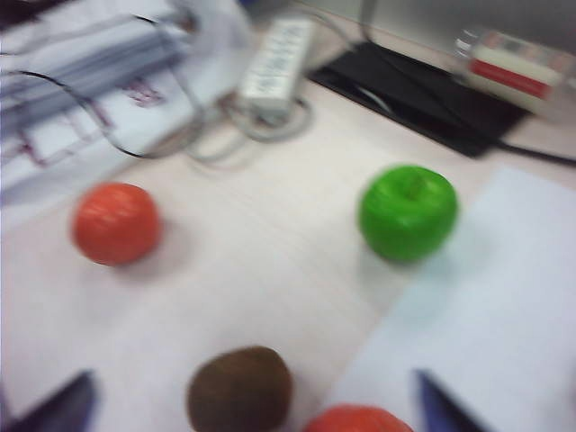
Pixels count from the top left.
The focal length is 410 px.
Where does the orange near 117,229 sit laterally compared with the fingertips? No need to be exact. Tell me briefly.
Close to 0.15 m left.
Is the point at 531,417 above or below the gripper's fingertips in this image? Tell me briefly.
In the image, the point at 531,417 is below the gripper's fingertips.
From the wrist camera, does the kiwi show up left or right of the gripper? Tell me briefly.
Left, I think.
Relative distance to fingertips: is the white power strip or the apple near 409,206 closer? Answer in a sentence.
It's the apple.
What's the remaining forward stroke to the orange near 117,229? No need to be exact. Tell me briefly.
About 0.23 m along the axis.
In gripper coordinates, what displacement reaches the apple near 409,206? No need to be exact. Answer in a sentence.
It's 0.09 m right, 0.07 m down and 0.21 m forward in the gripper's frame.
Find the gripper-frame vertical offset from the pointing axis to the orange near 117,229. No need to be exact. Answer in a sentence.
The gripper should go 0.11 m down.
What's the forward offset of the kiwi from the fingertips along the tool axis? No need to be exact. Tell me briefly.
About 0.10 m.
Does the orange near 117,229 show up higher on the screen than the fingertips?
Yes.
